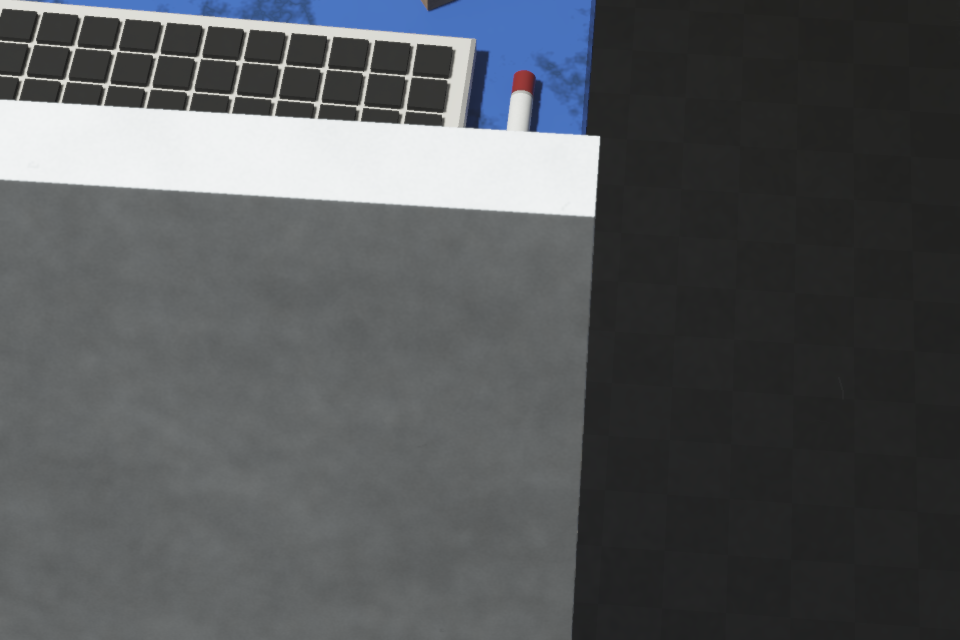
Input: Camera distance of the point at (447, 37) (cm)?
Output: 101.6
Input: Camera distance of the point at (471, 76) (cm)?
Output: 101.1
Input: Camera distance of the point at (311, 270) (cm)?
Output: 48.2
Input: Camera distance of the point at (97, 334) (cm)?
Output: 51.3
Input: Camera distance of the point at (315, 64) (cm)?
Output: 100.6
Input: Camera distance of the point at (386, 32) (cm)?
Output: 101.8
Input: What is the depth value of the point at (924, 622) (cm)?
Output: 153.6
